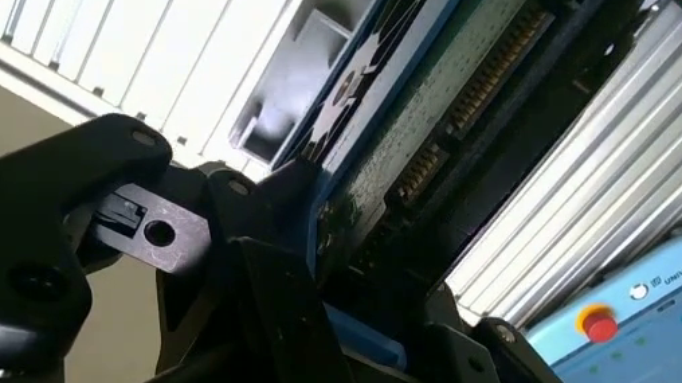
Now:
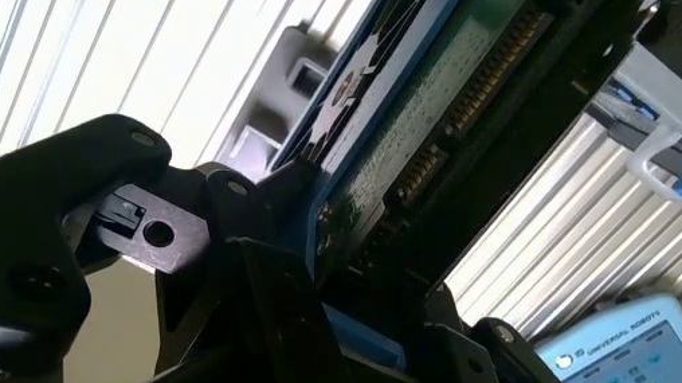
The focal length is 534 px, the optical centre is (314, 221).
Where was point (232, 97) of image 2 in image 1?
out of view
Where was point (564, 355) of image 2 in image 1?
[638, 285]
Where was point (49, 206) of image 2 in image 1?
on the gripper
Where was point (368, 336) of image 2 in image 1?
on the gripper
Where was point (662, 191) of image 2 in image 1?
out of view
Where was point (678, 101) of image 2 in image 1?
out of view
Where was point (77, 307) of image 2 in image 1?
on the gripper
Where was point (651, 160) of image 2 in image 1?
out of view
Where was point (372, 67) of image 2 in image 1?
moved
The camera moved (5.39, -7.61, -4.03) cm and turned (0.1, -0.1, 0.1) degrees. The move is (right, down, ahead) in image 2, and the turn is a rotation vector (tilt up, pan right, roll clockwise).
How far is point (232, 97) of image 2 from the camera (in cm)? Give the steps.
In image 1: out of view, so can't triangulate
Depth ≈ 46.0 cm
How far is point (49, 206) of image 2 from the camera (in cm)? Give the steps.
In image 1: it moves with the camera, so can't triangulate
Depth ≈ 8.2 cm
